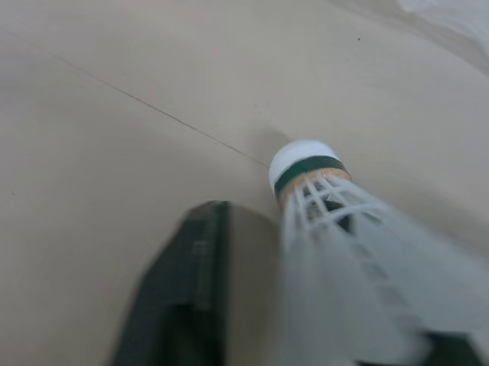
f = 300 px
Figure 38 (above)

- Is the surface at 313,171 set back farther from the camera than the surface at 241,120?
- No
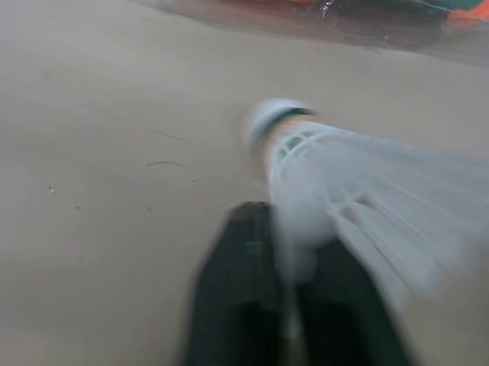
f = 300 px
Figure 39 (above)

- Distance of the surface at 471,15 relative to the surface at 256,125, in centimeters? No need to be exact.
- It comes to 20 centimetres.
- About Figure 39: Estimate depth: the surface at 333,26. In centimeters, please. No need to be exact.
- It's roughly 20 centimetres from the lens.
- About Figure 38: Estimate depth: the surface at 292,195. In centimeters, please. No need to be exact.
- Roughly 9 centimetres from the viewpoint.
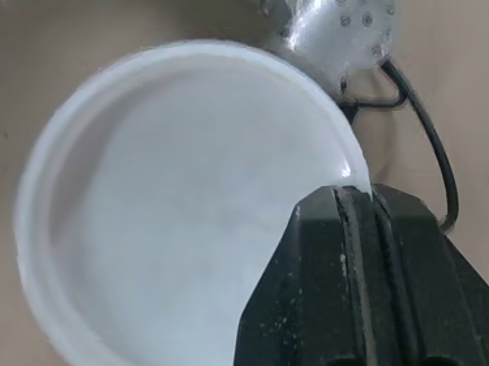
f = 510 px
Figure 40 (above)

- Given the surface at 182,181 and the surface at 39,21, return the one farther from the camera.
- the surface at 39,21
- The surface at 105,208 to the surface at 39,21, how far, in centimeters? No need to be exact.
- Close to 19 centimetres.
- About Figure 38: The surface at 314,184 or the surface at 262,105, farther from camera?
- The farther one is the surface at 262,105.
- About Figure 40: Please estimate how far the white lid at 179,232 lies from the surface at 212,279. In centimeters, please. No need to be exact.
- Approximately 1 centimetre.
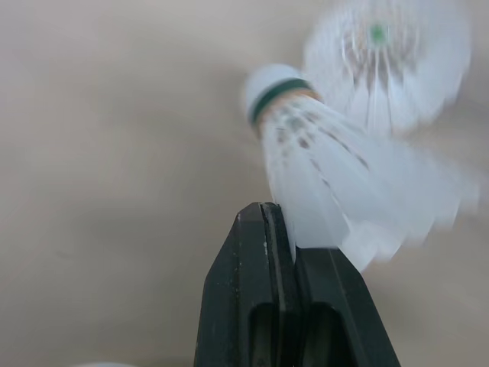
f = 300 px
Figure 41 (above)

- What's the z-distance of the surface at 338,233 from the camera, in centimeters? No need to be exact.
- It's about 7 centimetres away.
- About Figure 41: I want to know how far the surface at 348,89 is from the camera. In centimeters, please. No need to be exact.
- It's 14 centimetres away.
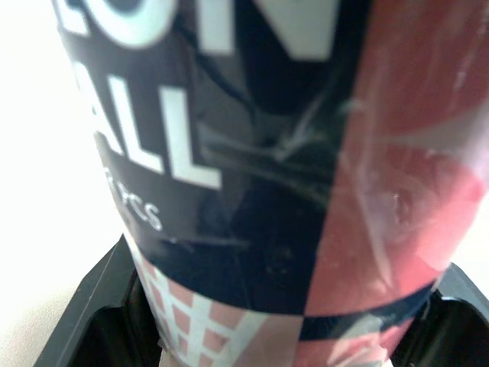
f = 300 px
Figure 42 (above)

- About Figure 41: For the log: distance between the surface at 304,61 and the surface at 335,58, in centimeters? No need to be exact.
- I get 2 centimetres.
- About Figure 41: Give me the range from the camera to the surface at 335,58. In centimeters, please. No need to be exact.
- That's 14 centimetres.
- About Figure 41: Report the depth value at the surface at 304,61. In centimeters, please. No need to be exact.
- Roughly 16 centimetres from the viewpoint.
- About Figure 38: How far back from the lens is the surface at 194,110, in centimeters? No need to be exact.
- 12 centimetres from the camera.
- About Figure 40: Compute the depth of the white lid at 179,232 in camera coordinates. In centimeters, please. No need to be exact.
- I'd say 11 centimetres.
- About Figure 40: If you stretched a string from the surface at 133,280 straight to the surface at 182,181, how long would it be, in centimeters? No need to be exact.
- That's roughly 2 centimetres.
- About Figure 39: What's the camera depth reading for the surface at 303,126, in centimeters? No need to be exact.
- The surface at 303,126 sits about 12 centimetres away.
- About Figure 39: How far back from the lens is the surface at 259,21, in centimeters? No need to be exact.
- Depth: 19 centimetres.
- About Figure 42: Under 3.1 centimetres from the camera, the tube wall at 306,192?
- No
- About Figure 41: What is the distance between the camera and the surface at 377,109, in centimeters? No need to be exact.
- 14 centimetres, roughly.
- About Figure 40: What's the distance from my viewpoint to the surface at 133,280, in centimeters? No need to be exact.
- The camera is 10 centimetres from the surface at 133,280.
